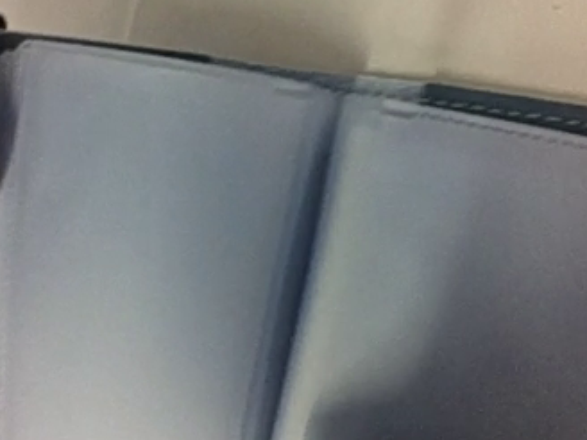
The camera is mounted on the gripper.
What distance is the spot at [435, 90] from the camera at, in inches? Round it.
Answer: 4
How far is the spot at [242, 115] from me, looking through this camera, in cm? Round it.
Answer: 10
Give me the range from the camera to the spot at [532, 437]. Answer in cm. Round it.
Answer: 8
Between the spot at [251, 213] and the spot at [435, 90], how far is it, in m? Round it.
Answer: 0.04
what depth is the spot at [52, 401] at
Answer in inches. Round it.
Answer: 4
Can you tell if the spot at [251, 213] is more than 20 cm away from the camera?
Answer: No
